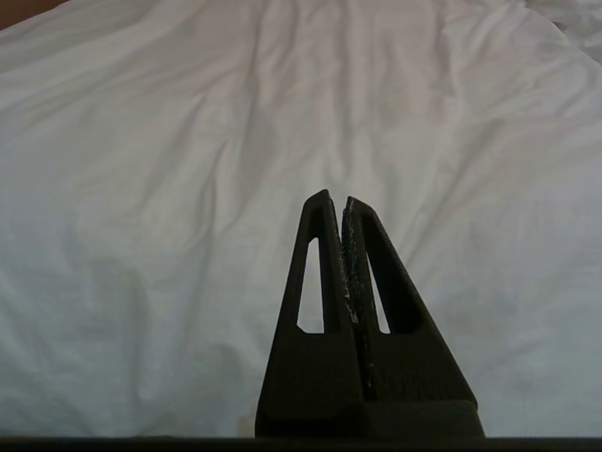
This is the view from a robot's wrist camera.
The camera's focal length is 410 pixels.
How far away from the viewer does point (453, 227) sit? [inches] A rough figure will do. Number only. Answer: 15
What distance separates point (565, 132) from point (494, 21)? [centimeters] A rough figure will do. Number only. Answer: 55
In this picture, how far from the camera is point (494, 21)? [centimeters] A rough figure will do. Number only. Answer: 89
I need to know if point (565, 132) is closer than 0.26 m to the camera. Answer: no
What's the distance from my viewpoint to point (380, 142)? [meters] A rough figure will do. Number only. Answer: 0.47
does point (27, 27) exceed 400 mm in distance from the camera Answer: yes
